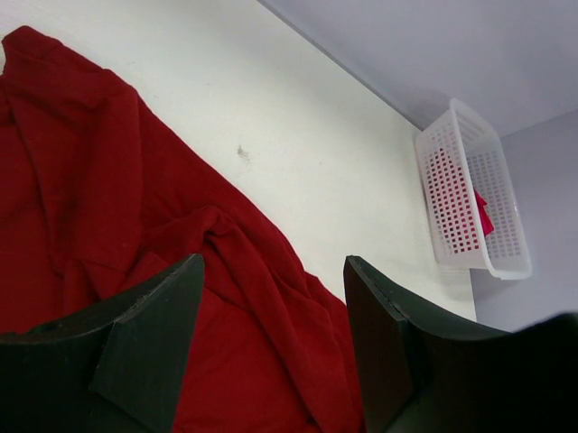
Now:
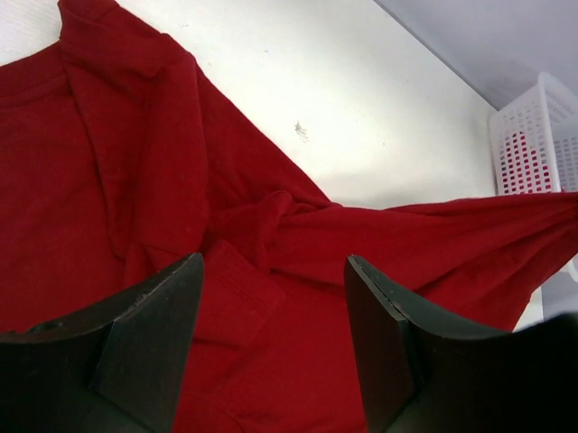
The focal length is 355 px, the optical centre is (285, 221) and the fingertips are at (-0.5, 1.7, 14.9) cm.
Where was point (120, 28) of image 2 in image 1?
[63, 64]
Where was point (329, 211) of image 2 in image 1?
[255, 223]
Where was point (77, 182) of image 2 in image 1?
[18, 204]
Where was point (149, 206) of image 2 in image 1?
[90, 224]
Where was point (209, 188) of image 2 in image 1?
[144, 206]
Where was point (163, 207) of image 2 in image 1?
[104, 225]
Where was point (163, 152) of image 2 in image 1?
[105, 175]
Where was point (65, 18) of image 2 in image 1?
[8, 54]
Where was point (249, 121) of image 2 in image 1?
[191, 147]
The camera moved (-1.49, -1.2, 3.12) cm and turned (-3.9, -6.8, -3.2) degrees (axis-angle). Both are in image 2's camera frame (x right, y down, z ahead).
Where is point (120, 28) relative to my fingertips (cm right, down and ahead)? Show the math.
In image 1: (63, 64)
Lens distortion: small
Without the rotation = (63, 64) rotated by (3.9, 6.8, 3.2) degrees = (121, 34)
Shift in y = 34 - 28 = 6 px, too small to triangulate
Depth by eye ~ 24.9 cm
Right of the camera ~ -11.8 cm
Down from the camera ~ -13.8 cm
From the fingertips = (right, down, depth) - fingertips = (-11.8, -13.8, 24.9) - (-0.5, 1.7, 14.9) = (-11.3, -15.5, 10.0) cm
If I closed now, would that point be between the fingertips? no
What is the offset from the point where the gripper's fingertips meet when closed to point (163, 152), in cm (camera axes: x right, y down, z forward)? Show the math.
In image 1: (105, 175)
Lens distortion: small
Without the rotation = (105, 175) rotated by (3.9, 6.8, 3.2) degrees = (157, 145)
Shift in y = 145 - 152 = -7 px, too small to triangulate
Depth by eye ~ 26.2 cm
Right of the camera = (x - centre x) * depth / focal length = (163 - 285) * 26.2 / 355 = -9.0 cm
Down from the camera = (y - centre y) * depth / focal length = (152 - 221) * 26.2 / 355 = -5.1 cm
From the fingertips = (right, down, depth) - fingertips = (-9.0, -5.1, 26.2) - (-0.5, 1.7, 14.9) = (-8.5, -6.8, 11.3) cm
If I closed now, would that point be between the fingertips? no
